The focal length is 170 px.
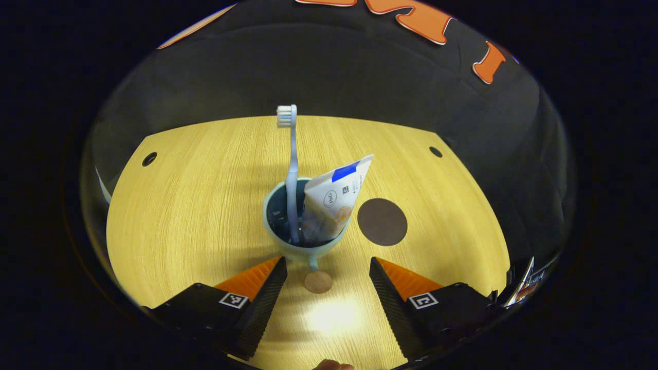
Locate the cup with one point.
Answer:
[301,219]

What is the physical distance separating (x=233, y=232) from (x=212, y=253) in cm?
5.2

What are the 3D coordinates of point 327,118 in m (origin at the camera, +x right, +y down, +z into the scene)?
(-0.002, -0.240, 0.458)

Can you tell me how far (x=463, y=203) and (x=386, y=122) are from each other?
1.286ft

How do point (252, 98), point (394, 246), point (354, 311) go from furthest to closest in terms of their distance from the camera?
1. point (252, 98)
2. point (394, 246)
3. point (354, 311)

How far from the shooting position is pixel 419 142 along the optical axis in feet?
1.635

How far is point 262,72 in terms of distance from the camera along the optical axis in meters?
0.274

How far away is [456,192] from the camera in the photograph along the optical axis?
0.371m

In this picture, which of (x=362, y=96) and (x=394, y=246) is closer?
(x=394, y=246)

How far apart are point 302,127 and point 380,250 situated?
374 mm

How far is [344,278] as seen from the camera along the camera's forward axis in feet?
0.648

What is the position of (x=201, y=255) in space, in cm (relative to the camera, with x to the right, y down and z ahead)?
(-18.8, 11.2, 16.9)

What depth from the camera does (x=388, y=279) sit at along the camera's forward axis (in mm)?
98

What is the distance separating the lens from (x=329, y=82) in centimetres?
34.7

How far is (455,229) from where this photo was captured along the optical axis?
0.284 m

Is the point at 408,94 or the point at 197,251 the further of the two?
the point at 408,94

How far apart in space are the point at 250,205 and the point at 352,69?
1.411 ft

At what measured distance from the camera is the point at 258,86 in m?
0.312
